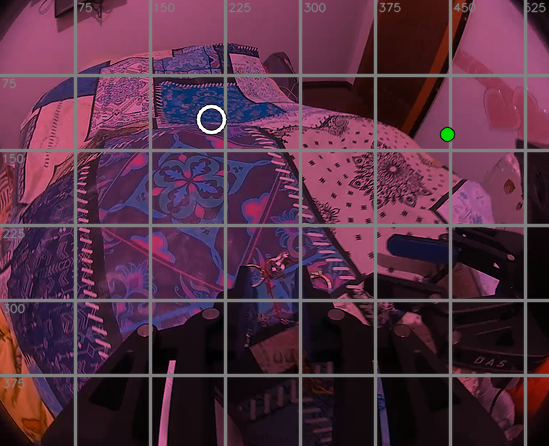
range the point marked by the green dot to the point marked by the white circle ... 41.9 in.
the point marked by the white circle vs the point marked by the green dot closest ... The point marked by the white circle.
